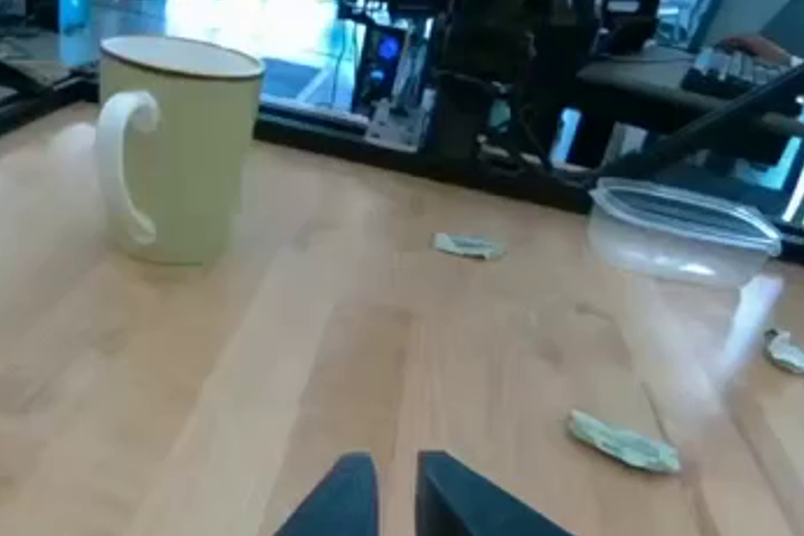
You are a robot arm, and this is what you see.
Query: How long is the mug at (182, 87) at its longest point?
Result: 133 mm
